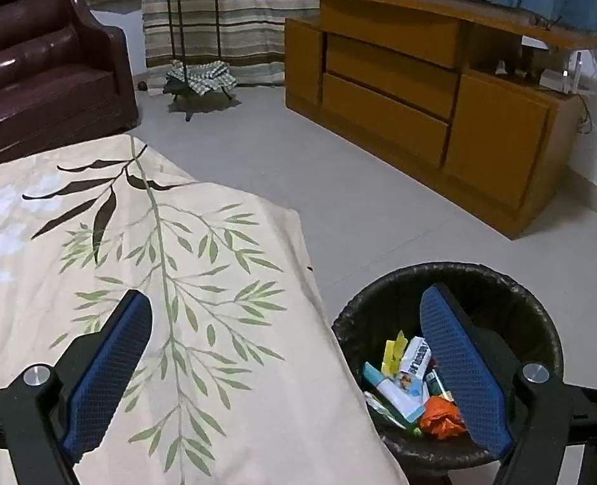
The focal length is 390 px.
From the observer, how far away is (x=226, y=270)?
0.290 m

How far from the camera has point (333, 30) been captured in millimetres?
1411

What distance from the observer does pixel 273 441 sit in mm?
194

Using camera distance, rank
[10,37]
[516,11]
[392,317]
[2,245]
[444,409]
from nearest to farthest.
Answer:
[2,245] → [444,409] → [392,317] → [516,11] → [10,37]

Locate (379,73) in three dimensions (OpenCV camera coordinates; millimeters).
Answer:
(316, -638, 1361)

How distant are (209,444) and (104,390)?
136mm

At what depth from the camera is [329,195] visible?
1.401 m

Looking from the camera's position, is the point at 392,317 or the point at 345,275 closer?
the point at 392,317

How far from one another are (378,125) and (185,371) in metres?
1.445

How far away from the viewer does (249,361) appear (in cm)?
23.3

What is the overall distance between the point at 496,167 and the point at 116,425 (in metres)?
1.246

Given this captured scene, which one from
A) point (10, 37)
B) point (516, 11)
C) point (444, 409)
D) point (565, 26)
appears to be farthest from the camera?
point (10, 37)

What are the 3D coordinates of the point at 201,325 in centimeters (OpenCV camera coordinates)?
(-6.5, 5.7, 25.4)

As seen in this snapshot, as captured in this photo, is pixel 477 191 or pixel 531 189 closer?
pixel 531 189

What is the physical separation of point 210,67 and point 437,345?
2122 millimetres

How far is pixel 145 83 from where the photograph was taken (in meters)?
2.223

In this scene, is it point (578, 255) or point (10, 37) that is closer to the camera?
point (578, 255)

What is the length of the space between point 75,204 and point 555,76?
4.316 ft

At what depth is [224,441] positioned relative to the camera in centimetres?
19.2

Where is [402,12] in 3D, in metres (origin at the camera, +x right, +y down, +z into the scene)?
(0.359, -0.756, 1.104)

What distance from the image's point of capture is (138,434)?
19.1 cm

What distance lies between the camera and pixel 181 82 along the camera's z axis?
1867mm

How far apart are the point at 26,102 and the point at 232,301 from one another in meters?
1.698
